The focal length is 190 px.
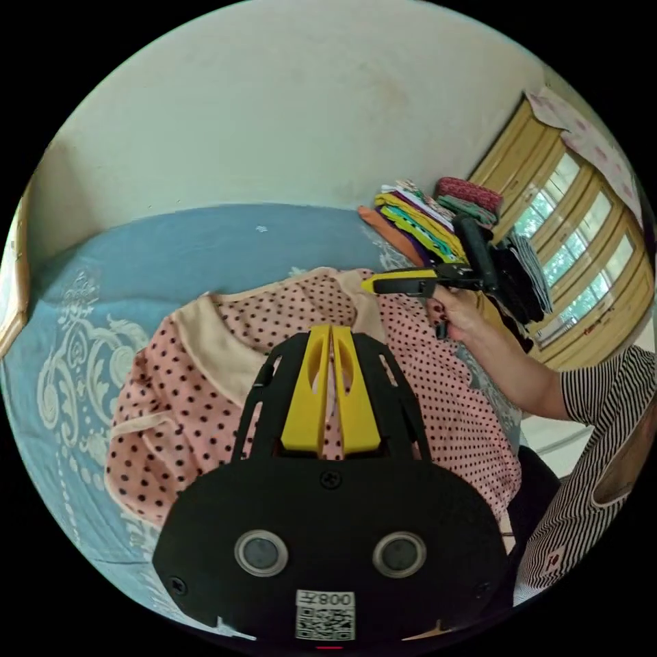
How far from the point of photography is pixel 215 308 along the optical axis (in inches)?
9.97

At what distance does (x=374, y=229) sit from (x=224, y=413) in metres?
0.80

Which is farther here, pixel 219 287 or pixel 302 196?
pixel 302 196

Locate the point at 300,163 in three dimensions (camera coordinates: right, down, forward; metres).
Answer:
(-0.095, -0.538, 0.460)

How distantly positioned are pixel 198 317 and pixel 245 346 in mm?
81

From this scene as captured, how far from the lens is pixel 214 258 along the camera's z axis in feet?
1.02

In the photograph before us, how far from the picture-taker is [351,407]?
7.4cm

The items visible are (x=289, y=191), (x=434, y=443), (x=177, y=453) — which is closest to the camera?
(x=177, y=453)

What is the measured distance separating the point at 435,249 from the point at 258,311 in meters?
0.64

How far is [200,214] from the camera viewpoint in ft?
1.18

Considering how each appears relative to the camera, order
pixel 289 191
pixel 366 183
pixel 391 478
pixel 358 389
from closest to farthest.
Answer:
pixel 391 478, pixel 358 389, pixel 289 191, pixel 366 183

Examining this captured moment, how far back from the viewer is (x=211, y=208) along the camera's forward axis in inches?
15.26

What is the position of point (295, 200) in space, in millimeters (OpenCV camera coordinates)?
(-120, -471, 572)

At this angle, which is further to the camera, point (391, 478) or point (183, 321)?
point (183, 321)

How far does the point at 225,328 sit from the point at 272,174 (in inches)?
20.14

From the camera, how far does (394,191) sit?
61.5cm

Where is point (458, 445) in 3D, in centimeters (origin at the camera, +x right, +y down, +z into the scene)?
(25.5, 22.0, 29.4)

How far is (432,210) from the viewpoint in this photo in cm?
55.0

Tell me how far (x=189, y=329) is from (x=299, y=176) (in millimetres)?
591

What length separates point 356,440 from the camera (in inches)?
2.48

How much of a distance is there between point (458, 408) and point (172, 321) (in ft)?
1.79

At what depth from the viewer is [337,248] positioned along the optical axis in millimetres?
499

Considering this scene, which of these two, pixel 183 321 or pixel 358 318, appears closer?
pixel 183 321
